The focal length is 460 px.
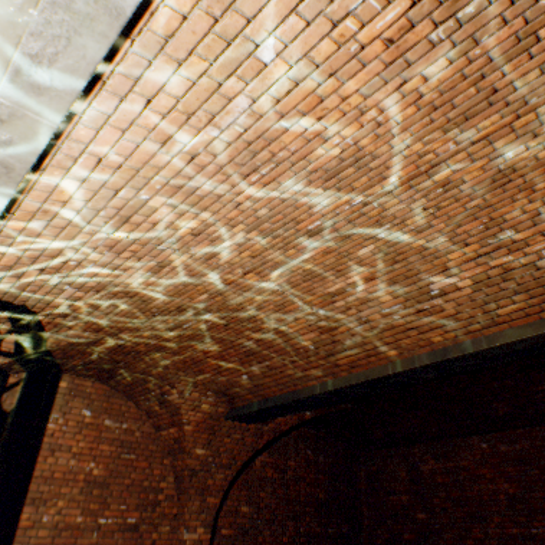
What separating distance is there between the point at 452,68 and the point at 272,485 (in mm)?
8983

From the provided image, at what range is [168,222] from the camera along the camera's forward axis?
3748 mm

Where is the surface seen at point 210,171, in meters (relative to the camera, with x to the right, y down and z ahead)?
(-0.42, -0.70, 3.17)

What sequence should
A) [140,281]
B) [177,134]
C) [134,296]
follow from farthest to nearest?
[134,296]
[140,281]
[177,134]

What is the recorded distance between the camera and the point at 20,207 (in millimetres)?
3314

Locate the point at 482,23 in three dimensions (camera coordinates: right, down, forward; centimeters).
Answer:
(106, -126, 220)

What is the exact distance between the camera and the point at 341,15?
2.10m

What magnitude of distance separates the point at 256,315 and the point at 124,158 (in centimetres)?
290

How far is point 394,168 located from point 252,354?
380 centimetres

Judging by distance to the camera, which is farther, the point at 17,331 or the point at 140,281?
the point at 17,331

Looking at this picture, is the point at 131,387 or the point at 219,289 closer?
the point at 219,289

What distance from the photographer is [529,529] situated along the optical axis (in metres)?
8.18

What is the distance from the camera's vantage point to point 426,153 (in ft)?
10.0

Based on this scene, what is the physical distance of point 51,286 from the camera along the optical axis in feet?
15.4

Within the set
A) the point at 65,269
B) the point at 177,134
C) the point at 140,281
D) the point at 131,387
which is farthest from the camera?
the point at 131,387

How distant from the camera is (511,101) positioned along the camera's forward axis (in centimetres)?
265

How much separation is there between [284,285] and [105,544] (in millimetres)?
5327

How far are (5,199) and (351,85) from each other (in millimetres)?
2239

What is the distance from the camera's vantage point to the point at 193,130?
9.03ft

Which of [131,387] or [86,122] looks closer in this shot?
[86,122]

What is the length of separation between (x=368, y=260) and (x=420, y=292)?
72cm

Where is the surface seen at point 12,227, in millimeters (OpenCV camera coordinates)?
(-1933, -344, 3552)

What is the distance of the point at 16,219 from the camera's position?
345 centimetres
